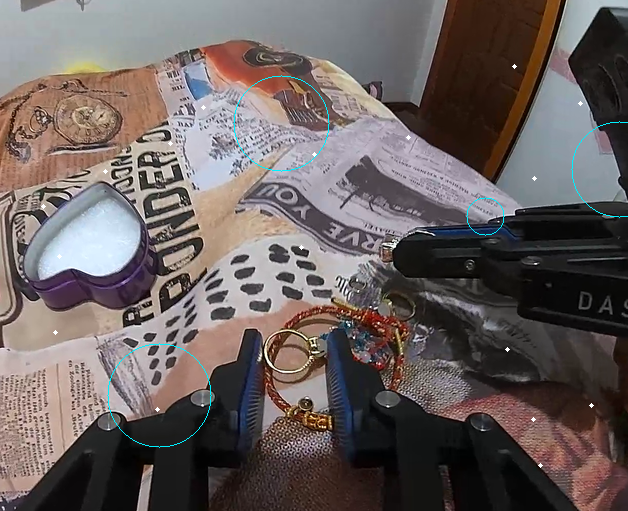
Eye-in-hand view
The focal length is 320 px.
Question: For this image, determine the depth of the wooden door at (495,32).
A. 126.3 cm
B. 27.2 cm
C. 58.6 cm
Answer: A

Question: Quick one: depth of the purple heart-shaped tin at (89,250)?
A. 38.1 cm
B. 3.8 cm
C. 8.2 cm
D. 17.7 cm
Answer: D

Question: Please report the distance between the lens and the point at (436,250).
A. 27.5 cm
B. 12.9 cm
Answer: B

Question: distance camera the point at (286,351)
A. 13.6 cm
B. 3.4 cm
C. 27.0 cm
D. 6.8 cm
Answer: A

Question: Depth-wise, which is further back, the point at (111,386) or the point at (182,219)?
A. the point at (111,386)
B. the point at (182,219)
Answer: B

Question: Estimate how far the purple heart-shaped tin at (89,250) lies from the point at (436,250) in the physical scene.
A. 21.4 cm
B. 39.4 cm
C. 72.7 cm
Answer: A

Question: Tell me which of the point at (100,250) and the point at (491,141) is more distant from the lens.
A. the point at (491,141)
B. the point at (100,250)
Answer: A

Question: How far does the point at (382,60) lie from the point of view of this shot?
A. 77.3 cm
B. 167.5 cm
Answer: B

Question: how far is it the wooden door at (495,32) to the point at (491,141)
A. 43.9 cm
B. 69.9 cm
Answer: B

